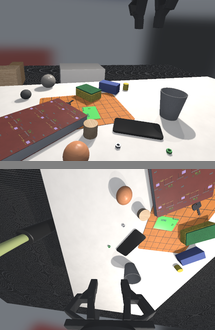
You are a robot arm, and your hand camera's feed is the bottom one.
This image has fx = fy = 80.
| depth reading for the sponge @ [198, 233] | 13 inches |
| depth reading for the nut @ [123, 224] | 14 inches |
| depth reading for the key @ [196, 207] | 12 inches |
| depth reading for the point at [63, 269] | 80 inches |
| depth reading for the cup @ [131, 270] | 17 inches |
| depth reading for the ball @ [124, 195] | 10 inches |
